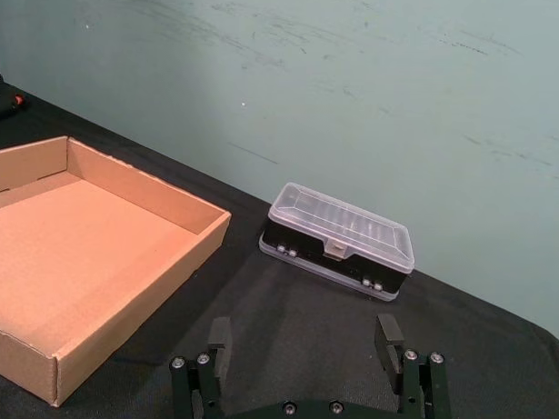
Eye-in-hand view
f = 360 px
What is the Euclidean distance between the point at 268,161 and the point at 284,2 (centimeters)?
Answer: 29.5
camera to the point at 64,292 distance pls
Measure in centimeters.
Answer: 25.5
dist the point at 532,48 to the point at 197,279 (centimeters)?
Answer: 58.6
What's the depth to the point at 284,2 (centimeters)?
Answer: 62.7
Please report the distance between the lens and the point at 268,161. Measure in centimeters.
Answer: 75.0
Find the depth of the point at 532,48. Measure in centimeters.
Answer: 53.4
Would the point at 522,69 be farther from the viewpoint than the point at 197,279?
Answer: Yes
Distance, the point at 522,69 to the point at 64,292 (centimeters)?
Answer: 66.3
